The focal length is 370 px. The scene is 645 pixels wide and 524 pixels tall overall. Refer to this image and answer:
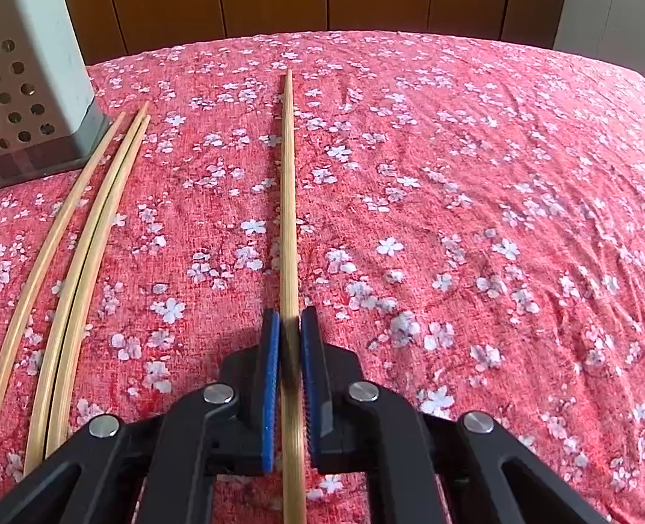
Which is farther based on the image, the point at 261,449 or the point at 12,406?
the point at 12,406

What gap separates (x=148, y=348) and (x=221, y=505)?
0.207 feet

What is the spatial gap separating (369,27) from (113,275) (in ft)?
4.680

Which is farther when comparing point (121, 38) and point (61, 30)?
point (121, 38)

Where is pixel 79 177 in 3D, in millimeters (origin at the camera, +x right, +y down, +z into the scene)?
(-134, -44, 170)

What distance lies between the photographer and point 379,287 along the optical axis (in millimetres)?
143

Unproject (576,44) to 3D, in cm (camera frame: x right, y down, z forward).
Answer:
(122.4, -96.2, 120.4)

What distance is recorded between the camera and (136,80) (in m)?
0.244

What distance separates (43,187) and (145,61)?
162 millimetres

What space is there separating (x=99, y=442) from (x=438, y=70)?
12.12 inches

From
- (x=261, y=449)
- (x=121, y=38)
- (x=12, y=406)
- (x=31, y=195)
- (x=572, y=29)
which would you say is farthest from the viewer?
(x=572, y=29)

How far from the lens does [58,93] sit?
0.147m

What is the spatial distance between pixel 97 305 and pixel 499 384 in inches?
6.31

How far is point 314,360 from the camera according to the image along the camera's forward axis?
8.9 centimetres

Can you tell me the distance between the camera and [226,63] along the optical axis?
0.841 feet

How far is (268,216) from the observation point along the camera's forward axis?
16.4 cm

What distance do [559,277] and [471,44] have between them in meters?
0.276

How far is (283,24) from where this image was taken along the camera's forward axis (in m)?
1.140

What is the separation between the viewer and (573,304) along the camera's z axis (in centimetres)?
13.7

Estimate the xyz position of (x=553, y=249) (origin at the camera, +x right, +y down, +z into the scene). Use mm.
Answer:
(112, -4, 155)

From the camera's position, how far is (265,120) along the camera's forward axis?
0.684 feet

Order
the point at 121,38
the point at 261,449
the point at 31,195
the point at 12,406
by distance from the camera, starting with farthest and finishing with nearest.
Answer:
the point at 121,38
the point at 31,195
the point at 12,406
the point at 261,449

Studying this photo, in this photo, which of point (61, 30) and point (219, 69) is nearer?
point (61, 30)
